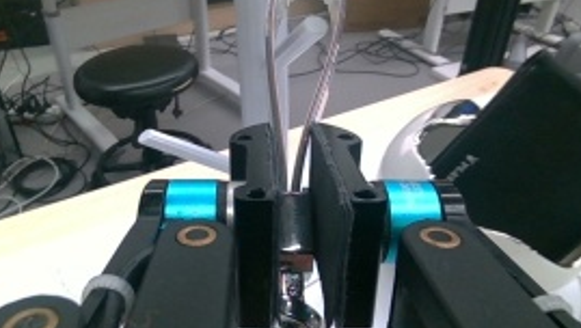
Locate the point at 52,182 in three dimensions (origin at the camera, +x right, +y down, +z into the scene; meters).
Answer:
(-0.767, 0.060, 1.450)

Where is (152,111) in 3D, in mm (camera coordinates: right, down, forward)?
(-368, -140, 1218)

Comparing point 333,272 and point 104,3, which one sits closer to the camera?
point 333,272

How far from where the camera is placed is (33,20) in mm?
2428

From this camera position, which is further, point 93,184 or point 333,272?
point 93,184

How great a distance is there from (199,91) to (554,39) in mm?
1776

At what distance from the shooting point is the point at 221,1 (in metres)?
2.528

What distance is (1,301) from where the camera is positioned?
0.312 m

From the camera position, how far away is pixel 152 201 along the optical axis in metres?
0.092

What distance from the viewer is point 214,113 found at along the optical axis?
1.874 metres

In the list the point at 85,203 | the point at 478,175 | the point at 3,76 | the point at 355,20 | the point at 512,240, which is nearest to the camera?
the point at 512,240

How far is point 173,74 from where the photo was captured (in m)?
1.135

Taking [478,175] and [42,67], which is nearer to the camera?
[478,175]

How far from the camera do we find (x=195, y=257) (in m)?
0.070

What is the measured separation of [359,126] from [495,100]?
0.277 m

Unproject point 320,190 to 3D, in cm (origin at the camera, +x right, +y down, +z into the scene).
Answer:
(0.6, 0.6, 10.1)

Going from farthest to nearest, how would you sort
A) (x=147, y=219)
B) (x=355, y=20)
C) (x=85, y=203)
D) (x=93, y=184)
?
(x=355, y=20) > (x=93, y=184) > (x=85, y=203) > (x=147, y=219)

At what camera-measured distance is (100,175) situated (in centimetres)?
135.3

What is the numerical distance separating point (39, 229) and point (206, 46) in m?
1.695

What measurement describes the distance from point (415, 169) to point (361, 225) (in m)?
0.207

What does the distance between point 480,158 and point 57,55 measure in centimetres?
167.3

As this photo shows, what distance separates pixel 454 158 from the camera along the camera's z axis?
288 mm

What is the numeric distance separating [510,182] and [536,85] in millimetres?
57
